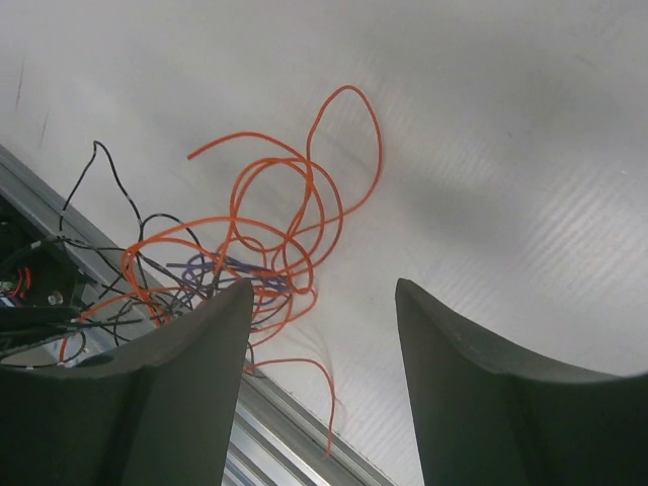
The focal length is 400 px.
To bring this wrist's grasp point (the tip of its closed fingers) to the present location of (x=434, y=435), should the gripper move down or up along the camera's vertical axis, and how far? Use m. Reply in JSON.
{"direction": "down", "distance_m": 0.031}

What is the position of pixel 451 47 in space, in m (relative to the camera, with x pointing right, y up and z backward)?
(0.067, 0.109, -0.215)

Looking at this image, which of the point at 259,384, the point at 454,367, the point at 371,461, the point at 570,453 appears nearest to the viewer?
the point at 570,453

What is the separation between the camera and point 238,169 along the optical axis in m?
0.279

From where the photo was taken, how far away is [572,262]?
0.209 m

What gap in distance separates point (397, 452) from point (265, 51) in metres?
0.282

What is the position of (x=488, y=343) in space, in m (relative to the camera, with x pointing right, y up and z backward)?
(0.036, -0.022, -0.089)

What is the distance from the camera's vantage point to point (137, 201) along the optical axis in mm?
320

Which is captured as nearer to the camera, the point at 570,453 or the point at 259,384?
the point at 570,453

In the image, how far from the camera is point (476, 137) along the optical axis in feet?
0.713

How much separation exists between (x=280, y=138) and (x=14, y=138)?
27.8cm

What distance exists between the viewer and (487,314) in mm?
231

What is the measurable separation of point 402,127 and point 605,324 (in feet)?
0.503

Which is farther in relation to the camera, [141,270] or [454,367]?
[141,270]

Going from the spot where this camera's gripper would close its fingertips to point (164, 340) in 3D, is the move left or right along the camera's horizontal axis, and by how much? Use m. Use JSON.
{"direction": "left", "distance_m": 0.035}

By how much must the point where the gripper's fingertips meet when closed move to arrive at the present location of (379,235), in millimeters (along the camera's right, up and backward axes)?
(33, 25, -99)

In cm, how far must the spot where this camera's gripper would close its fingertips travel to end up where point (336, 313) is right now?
12.3

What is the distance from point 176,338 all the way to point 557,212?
199mm

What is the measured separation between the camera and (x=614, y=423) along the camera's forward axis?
0.043 meters

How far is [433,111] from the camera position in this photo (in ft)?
0.735

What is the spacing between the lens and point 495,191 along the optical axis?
218mm

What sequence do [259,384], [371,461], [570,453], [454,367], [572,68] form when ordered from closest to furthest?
[570,453], [454,367], [572,68], [371,461], [259,384]

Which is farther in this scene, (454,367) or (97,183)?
(97,183)

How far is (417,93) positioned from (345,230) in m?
0.091

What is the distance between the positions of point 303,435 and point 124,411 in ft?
0.889

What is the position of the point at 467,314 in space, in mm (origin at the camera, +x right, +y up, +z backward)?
(82, -40, -235)

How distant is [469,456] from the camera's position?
77mm
